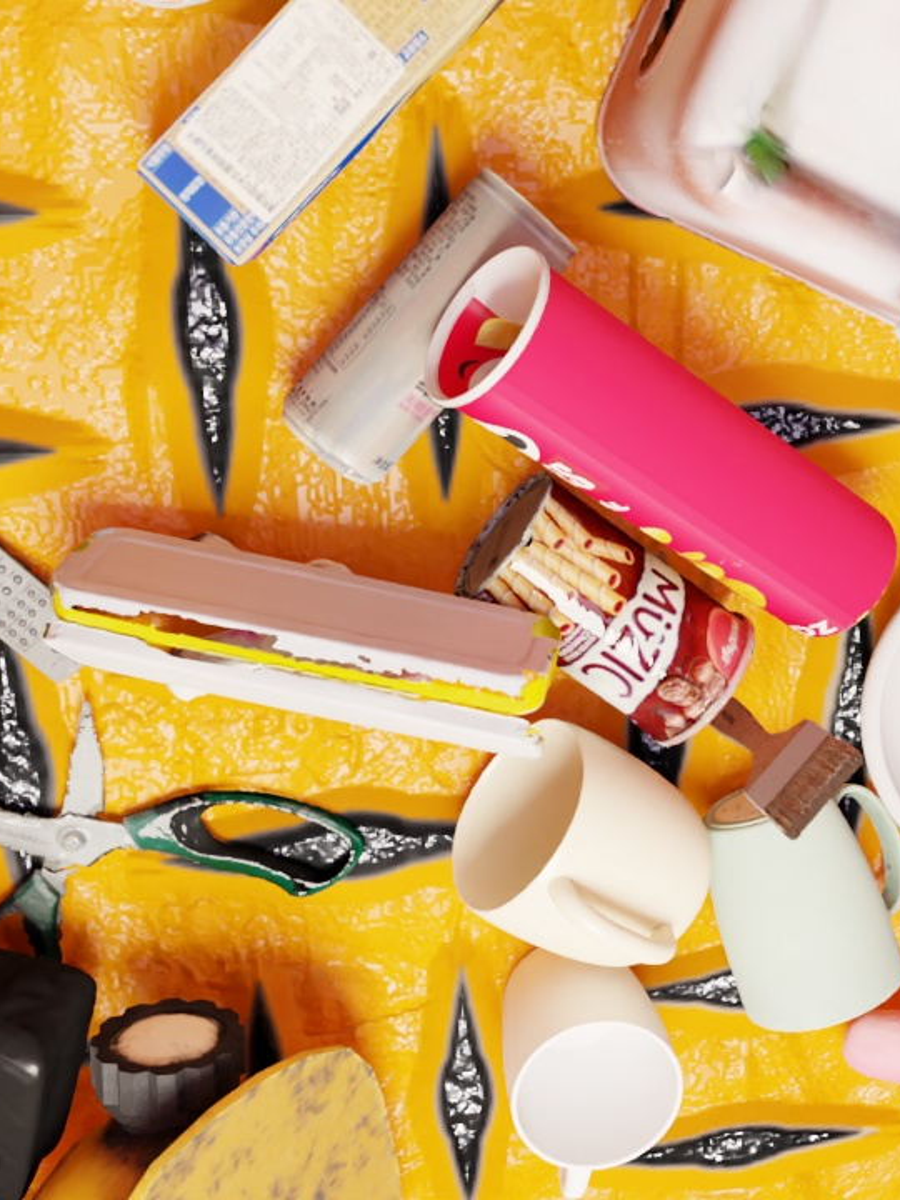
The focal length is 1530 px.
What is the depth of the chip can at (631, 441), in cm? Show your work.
Edges: (449, 301), (887, 586)
True size parallel to the image plane ≈ 22.1 cm
Size in pixels = √((887 − 449)² + (586 − 301)²) = 523 px
Depth = focal length × true size ÷ size in pixels = 1530 × 22.1 ÷ 523 = 64.7 cm
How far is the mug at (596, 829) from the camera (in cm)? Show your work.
Edges: (472, 788), (696, 917)
True size parallel to the image plane ≈ 11.9 cm
Size in pixels = √((696 − 472)² + (917 − 788)²) = 258 px
Depth = focal length × true size ÷ size in pixels = 1530 × 11.9 ÷ 258 = 70.6 cm
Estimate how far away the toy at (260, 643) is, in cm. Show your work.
Edges: (213, 635), (444, 687)
True size parallel to the image plane ≈ 10.6 cm
Size in pixels = √((444 − 213)² + (687 − 635)²) = 237 px
Depth = focal length × true size ÷ size in pixels = 1530 × 10.6 ÷ 237 = 68.4 cm
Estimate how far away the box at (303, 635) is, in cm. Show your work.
Edges: (53, 589), (546, 684)
True size parallel to the image plane ≈ 20.7 cm
Size in pixels = √((546 − 53)² + (684 − 589)²) = 502 px
Depth = focal length × true size ÷ size in pixels = 1530 × 20.7 ÷ 502 = 63.1 cm
